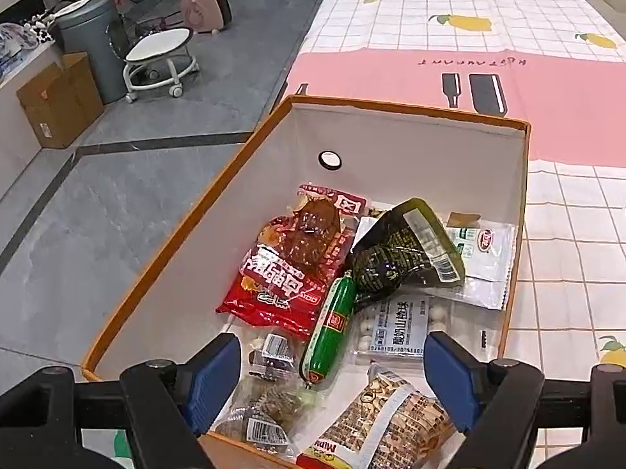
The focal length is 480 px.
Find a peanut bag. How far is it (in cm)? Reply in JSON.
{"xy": [387, 419], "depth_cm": 26.7}
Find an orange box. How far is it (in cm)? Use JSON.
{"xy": [397, 114], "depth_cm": 38.8}
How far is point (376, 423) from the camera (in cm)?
26.7
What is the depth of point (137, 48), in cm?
155.6
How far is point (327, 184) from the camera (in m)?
0.468
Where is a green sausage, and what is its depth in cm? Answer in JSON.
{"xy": [330, 330], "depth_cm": 33.3}
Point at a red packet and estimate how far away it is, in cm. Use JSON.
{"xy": [288, 275], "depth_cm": 36.0}
